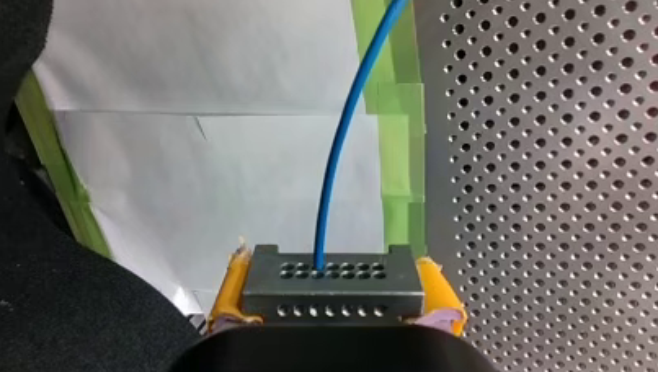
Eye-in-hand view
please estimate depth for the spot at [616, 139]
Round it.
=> 40cm
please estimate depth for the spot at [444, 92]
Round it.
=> 42cm
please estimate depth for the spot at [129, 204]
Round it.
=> 60cm
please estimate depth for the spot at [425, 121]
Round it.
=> 44cm
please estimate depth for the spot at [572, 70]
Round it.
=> 39cm
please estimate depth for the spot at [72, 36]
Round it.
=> 52cm
